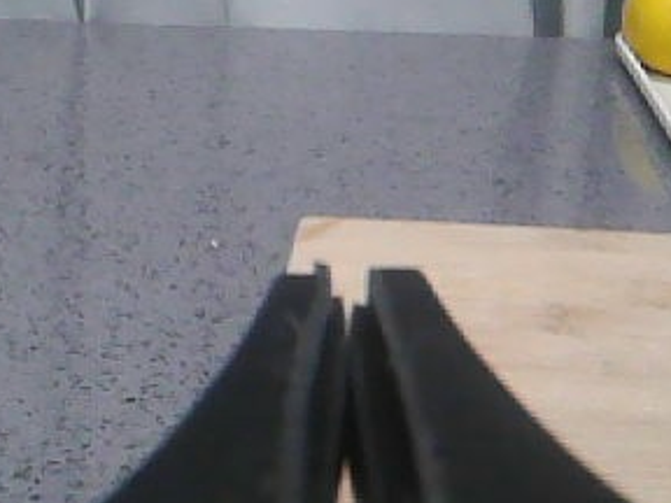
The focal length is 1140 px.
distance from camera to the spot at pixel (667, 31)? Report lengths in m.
0.582m.

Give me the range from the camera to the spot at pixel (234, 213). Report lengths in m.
0.441m.

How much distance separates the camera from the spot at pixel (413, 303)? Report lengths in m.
0.114m.

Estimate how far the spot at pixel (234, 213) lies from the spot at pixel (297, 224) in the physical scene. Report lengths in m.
0.026m.

